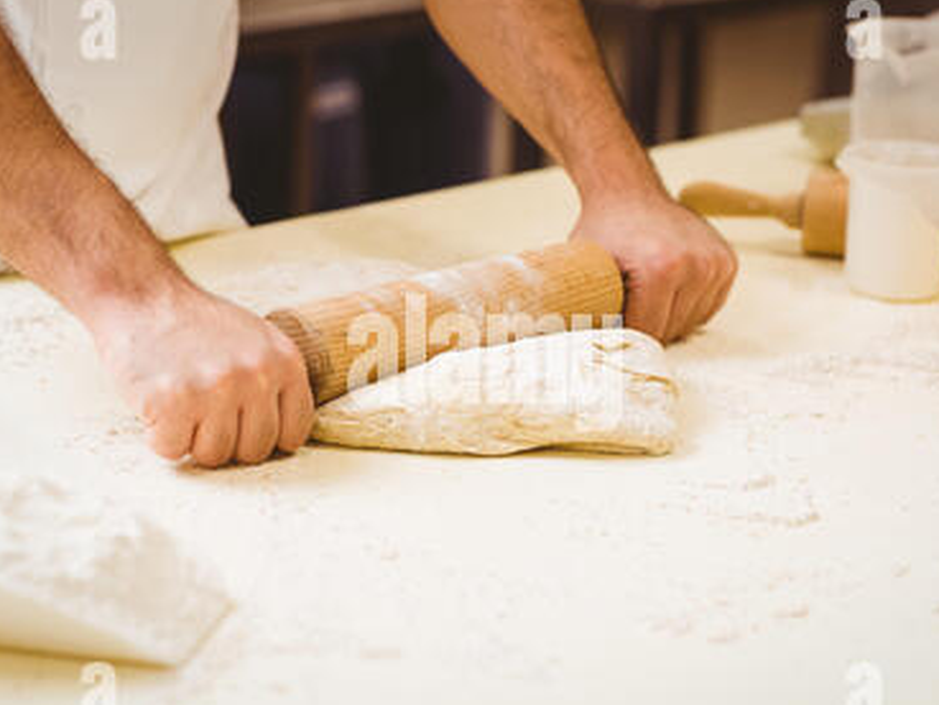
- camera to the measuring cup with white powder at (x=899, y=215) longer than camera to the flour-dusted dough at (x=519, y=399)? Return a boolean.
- true
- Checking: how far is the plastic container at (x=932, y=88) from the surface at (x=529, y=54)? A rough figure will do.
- 13 inches
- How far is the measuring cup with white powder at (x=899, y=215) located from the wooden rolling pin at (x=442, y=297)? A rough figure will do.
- 12 inches
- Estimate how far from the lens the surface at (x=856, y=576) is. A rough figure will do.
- 36 inches
